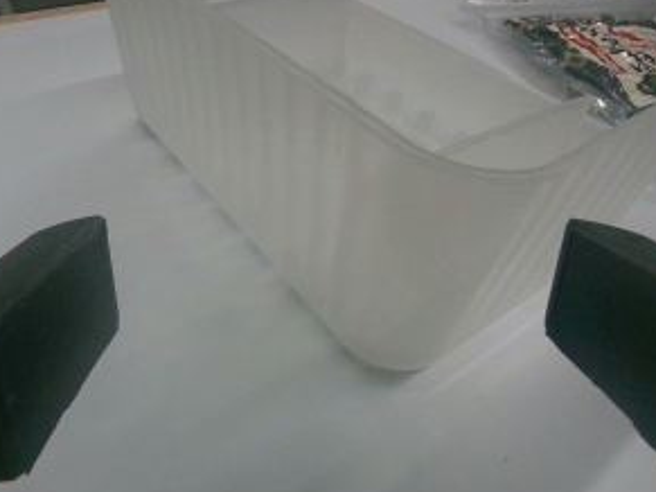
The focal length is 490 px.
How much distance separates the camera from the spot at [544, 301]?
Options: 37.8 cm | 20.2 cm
20.2 cm
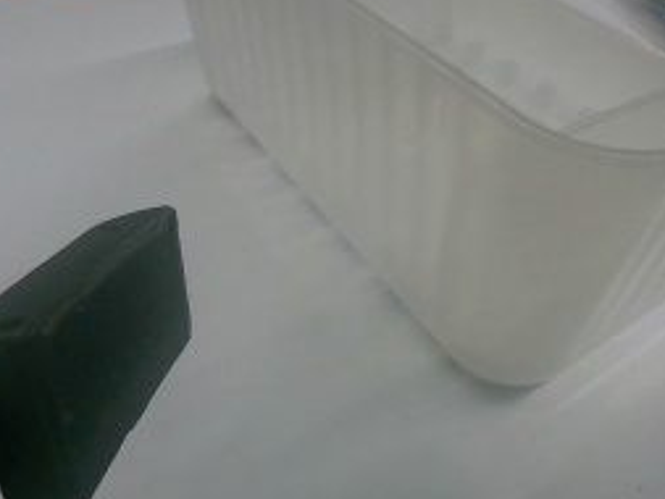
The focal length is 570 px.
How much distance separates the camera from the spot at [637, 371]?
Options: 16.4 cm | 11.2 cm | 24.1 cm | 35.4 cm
16.4 cm
